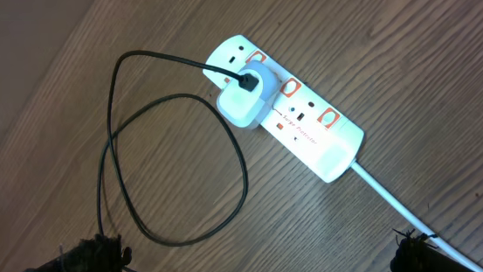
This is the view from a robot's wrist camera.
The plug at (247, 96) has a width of 0.067 metres.
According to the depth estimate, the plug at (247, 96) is 0.290 metres from the camera.
